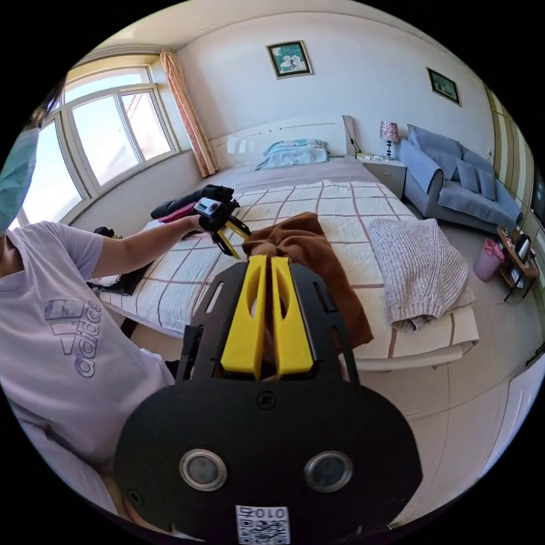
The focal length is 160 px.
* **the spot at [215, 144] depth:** 1.91 meters
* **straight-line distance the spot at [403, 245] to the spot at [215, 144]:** 2.70 meters
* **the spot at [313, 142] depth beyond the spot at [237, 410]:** 1.56 meters
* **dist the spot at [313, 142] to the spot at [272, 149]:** 0.52 meters
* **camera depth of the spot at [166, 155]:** 1.55 meters
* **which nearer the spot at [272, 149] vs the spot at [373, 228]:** the spot at [373, 228]
